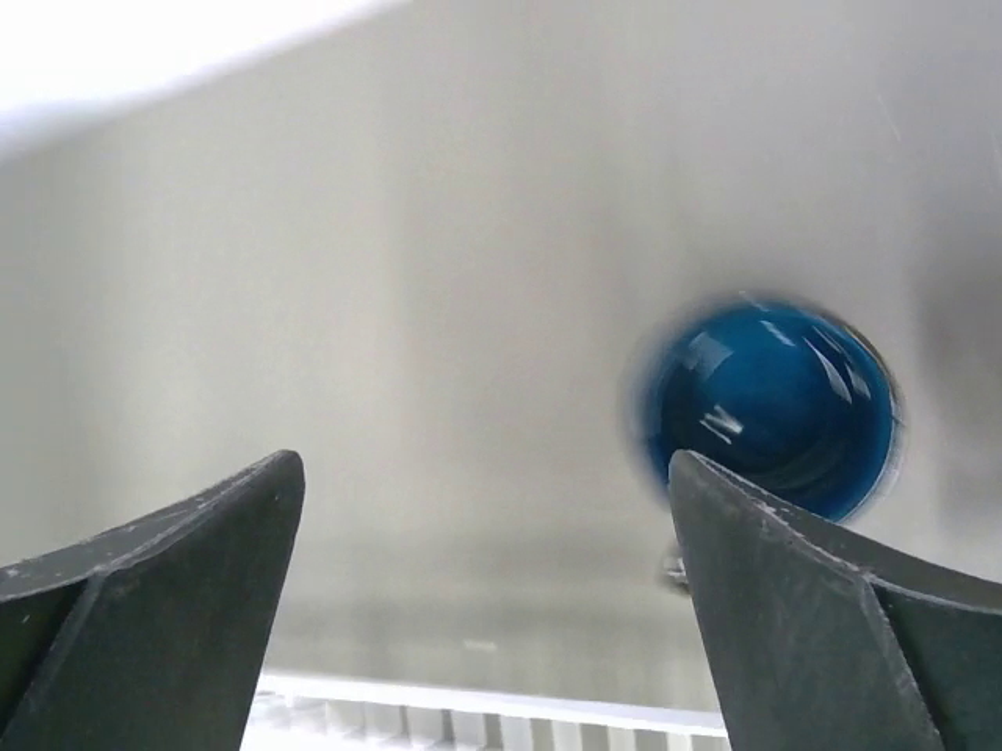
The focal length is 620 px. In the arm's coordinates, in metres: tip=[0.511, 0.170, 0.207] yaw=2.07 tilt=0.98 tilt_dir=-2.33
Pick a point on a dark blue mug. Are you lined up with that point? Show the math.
Dark blue mug: pixel (767, 387)
Where the gripper would land if lowered vertically: (635, 432)
Gap right in the picture ≈ 0.063 m
Gap up in the picture ≈ 0.023 m
Picture right, in the arm's axes = (cos(yaw), sin(yaw)) = (cos(2.07), sin(2.07)) = (-0.479, 0.878)
Picture up, in the arm's axes = (-sin(yaw), cos(yaw)) = (-0.878, -0.479)
Move = gap right * picture right + gap up * picture up = 0.063 * (-0.479, 0.878) + 0.023 * (-0.878, -0.479) = (-0.050, 0.044) m
New position = tip + move = (0.511, 0.170) + (-0.050, 0.044) = (0.461, 0.214) m
Distance to move = sqrt((-0.050)^2 + 0.044^2) = 0.067 m
Lined up (within 0.02 m)? 0.067 >= 0.02, so no
